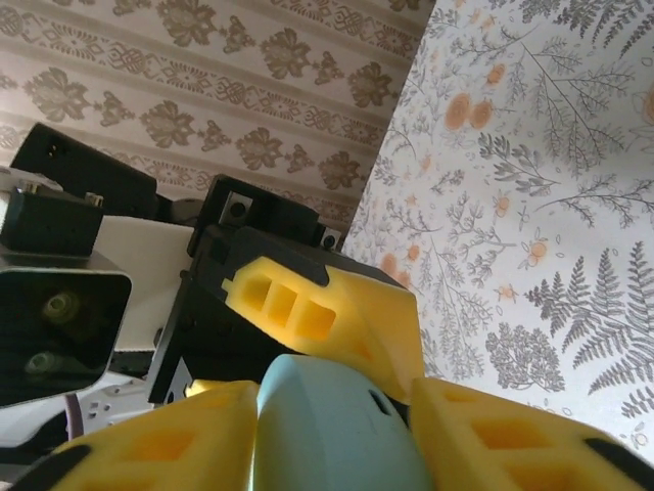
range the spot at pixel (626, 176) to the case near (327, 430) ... 0.28 m.
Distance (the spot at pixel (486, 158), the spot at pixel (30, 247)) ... 0.37 m.
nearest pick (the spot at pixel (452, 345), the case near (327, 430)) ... The case near (327, 430).
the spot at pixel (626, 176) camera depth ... 0.26 m.
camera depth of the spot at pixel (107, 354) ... 0.13 m.
